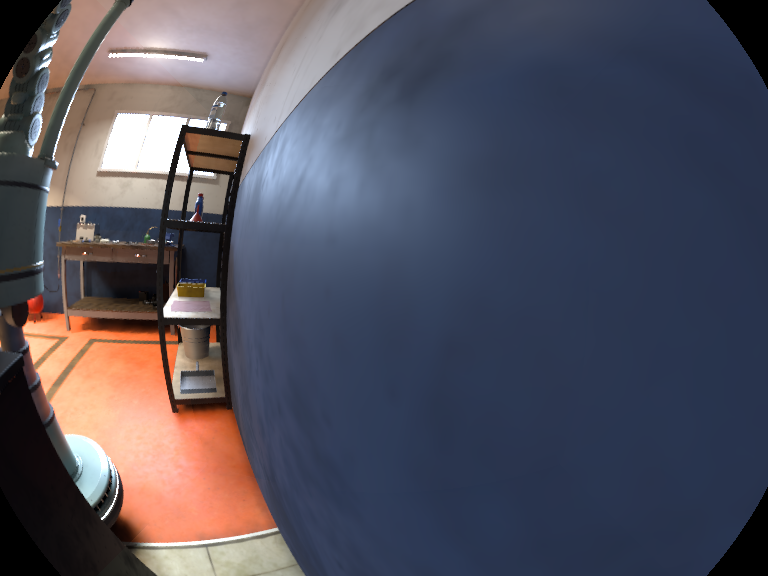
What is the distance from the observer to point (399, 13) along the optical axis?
0.536ft

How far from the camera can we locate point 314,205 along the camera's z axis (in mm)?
270

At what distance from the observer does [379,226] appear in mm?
175

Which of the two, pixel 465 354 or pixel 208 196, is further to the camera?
pixel 208 196

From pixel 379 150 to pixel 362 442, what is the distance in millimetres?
230

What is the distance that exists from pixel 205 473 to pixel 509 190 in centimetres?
140.1

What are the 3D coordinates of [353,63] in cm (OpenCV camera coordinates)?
(-3.6, -26.8, 22.9)

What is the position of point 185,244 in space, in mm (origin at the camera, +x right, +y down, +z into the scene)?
(-2337, -512, 2421)

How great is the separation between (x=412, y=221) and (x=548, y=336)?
98 millimetres

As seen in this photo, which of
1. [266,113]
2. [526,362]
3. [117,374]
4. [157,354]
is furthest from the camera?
[157,354]

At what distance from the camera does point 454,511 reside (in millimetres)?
110

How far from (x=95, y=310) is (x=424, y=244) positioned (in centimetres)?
316.0

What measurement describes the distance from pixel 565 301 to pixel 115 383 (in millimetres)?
2231

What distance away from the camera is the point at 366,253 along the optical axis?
18.6 centimetres

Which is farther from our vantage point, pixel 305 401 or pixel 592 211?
pixel 305 401

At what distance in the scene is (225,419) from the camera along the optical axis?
119.0 centimetres

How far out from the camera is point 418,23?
143mm

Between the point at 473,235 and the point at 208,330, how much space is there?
2.08m

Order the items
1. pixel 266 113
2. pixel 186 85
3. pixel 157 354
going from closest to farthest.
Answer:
pixel 266 113
pixel 157 354
pixel 186 85

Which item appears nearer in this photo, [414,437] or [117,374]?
[414,437]

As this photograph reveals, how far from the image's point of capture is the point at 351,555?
204 millimetres

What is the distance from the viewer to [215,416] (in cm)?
118.3

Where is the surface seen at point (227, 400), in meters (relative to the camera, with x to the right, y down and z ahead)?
(-0.945, 0.679, 1.276)
